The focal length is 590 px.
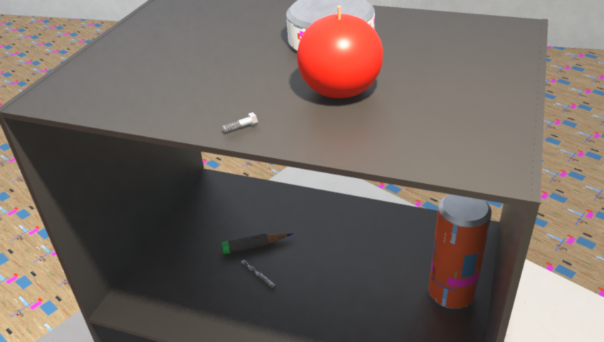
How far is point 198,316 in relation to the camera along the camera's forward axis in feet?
2.211

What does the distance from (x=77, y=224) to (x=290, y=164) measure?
0.312 m

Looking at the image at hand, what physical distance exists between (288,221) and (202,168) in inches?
7.13

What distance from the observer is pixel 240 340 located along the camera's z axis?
2.115 ft

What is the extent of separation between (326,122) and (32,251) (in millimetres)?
2143

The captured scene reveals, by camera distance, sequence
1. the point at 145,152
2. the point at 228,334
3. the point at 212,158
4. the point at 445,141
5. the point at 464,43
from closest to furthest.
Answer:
1. the point at 445,141
2. the point at 464,43
3. the point at 228,334
4. the point at 145,152
5. the point at 212,158

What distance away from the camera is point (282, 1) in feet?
2.219

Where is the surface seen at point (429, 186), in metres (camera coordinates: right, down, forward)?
(0.087, 0.010, 0.403)

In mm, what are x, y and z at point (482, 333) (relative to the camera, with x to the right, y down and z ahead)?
(196, 176, 636)

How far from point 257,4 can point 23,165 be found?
30.5 centimetres

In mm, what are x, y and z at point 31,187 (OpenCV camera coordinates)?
(-257, 16, 559)

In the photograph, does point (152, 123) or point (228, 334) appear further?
point (228, 334)

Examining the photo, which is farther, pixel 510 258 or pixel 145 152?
pixel 145 152

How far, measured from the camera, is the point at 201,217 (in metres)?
0.809

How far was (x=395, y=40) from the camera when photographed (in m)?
0.581

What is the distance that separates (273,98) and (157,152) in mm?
310

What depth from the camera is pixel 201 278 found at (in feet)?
2.361

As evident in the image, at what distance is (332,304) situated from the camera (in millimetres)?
678

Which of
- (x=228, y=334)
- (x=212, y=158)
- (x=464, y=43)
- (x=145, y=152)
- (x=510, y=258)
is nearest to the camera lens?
(x=510, y=258)

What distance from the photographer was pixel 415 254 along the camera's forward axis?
735 millimetres

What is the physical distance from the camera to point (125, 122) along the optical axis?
484 millimetres

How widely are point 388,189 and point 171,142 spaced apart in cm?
208.0
